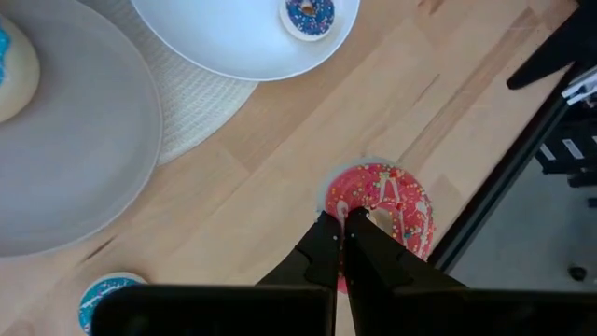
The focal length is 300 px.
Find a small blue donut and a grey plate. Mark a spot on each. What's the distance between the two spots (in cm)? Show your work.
Small blue donut: pixel (313, 24), depth ≈ 25.8 cm
Grey plate: pixel (81, 139), depth ≈ 22.7 cm
Difference in the image plane ≈ 20.4 cm
Depth difference = 25.8 - 22.7 = 3.1 cm
Total distance = √(difference in the image plane² + depth difference²) = √(20.4² + 3.1²) = 20.6 cm
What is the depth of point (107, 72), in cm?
23.0
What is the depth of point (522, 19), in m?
0.355
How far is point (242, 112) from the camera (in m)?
0.263
